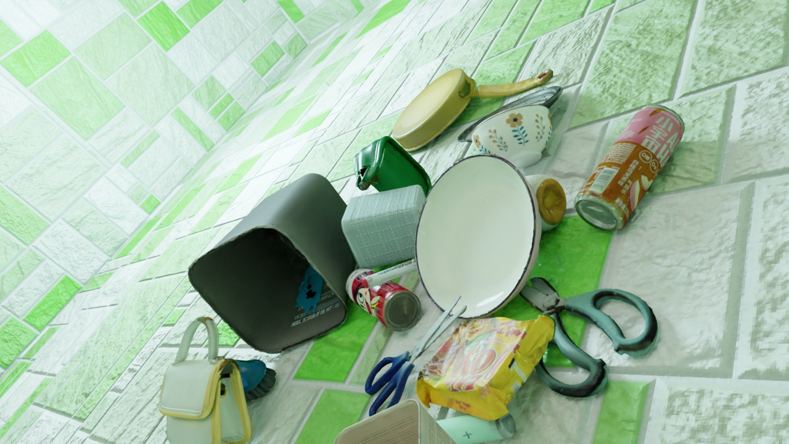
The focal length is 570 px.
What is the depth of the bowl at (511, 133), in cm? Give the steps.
Edge pixels: (471, 136), (551, 136)
True size parallel to the image plane ≈ 11.2 cm
Apparent size = 551 − 471 = 80 px
Distance = focal length × true size / apparent size = 570 × 11.2 / 80 = 79.8 cm
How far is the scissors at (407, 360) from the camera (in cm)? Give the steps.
Edge pixels: (458, 297), (372, 415)
True size parallel to the image plane ≈ 16.5 cm
Apparent size = √((458 − 372)² + (415 − 297)²) = 146 px
Distance = focal length × true size / apparent size = 570 × 16.5 / 146 = 64.4 cm
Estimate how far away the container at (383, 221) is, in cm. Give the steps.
Edge pixels: (341, 223), (418, 223)
True size parallel to the image plane ≈ 11.2 cm
Apparent size = 418 − 341 = 77 px
Distance = focal length × true size / apparent size = 570 × 11.2 / 77 = 82.9 cm
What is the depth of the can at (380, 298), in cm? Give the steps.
Edge pixels: (347, 278), (418, 320)
True size parallel to the image plane ≈ 11.0 cm
Apparent size = √((418 − 347)² + (320 − 278)²) = 82 px
Distance = focal length × true size / apparent size = 570 × 11.0 / 82 = 76.5 cm
